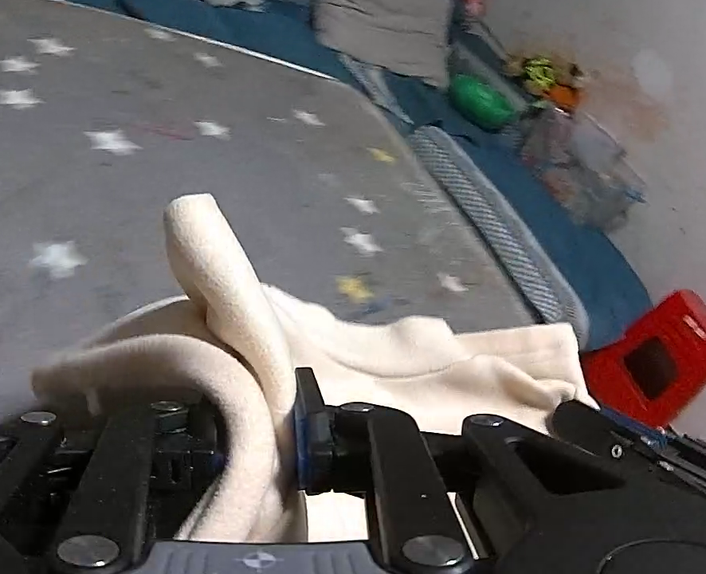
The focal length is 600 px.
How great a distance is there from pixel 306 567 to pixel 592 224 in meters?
2.139

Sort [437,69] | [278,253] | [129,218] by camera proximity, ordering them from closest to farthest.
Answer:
[129,218] → [278,253] → [437,69]

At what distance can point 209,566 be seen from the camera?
0.202ft

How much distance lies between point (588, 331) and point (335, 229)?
1.295m

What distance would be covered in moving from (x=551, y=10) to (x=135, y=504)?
264.5cm

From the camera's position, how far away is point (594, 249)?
1879 mm

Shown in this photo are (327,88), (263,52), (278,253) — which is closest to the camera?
(278,253)

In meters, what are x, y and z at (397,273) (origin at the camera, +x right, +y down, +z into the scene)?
(0.034, -0.010, 0.448)

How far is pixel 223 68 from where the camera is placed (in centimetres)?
53.7

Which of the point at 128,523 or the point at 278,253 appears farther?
the point at 278,253

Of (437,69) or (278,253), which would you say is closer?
(278,253)

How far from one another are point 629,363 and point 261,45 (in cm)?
146.2

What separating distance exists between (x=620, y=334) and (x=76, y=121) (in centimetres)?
168.3

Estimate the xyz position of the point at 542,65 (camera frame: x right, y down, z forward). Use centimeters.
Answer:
(79.2, -86.8, 220.3)

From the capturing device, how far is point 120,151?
14.14 inches

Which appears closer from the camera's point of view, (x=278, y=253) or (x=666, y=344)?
(x=278, y=253)

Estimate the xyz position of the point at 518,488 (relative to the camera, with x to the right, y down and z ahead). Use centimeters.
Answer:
(2.5, 2.9, 8.0)

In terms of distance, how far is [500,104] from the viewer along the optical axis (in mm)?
2094

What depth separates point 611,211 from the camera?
1974 mm

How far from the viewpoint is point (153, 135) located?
393 mm

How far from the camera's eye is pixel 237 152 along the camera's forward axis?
441 mm

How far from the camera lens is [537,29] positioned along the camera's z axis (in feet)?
7.570

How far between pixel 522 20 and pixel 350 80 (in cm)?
110.8
